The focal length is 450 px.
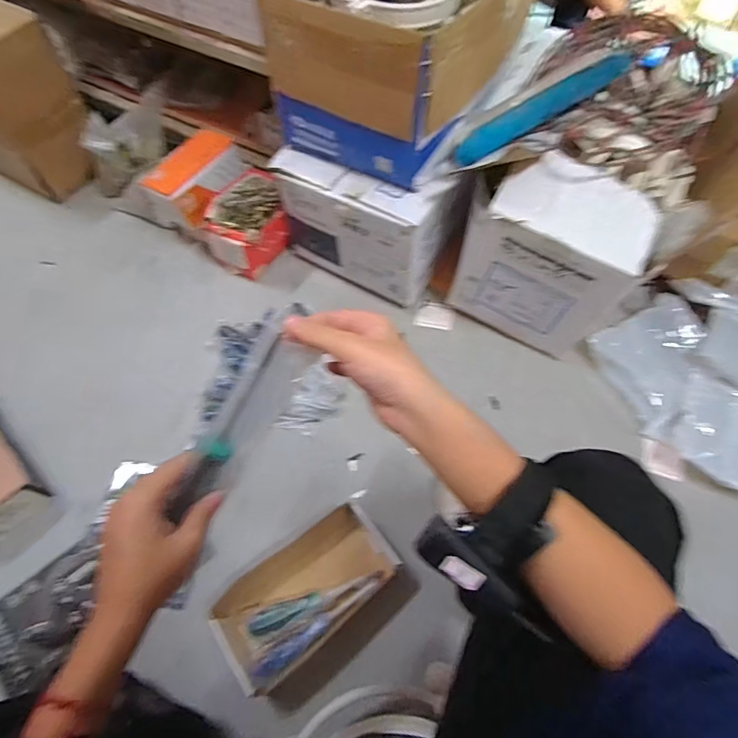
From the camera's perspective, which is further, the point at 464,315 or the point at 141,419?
the point at 141,419

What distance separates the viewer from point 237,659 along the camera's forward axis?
602mm

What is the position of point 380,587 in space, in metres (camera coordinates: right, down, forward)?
(0.017, 0.318, 0.654)

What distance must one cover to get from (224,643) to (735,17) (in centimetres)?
206.4

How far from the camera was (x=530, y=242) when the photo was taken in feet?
2.229

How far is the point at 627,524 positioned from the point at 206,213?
876 millimetres

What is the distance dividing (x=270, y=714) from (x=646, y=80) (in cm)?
107.8

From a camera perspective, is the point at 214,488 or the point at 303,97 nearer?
the point at 214,488

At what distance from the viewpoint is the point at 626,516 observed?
406 mm

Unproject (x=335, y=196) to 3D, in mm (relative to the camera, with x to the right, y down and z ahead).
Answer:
(-58, -299, 774)

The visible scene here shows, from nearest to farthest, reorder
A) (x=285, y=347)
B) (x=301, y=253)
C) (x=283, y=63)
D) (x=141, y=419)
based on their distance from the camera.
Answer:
1. (x=285, y=347)
2. (x=283, y=63)
3. (x=301, y=253)
4. (x=141, y=419)

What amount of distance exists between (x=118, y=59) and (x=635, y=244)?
1.222 metres

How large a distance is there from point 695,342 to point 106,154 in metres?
1.304

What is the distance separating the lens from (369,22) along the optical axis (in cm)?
56.0

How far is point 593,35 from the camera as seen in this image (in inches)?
29.90

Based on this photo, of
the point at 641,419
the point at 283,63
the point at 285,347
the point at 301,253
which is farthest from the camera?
the point at 301,253

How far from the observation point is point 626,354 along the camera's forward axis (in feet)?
2.762

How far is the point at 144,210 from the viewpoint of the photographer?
39.32 inches

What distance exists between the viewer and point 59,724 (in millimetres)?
242

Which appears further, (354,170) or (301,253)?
(301,253)

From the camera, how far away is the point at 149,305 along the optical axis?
109.0cm

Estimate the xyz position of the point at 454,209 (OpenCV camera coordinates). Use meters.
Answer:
(0.158, -0.292, 0.822)

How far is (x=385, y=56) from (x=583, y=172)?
333 mm
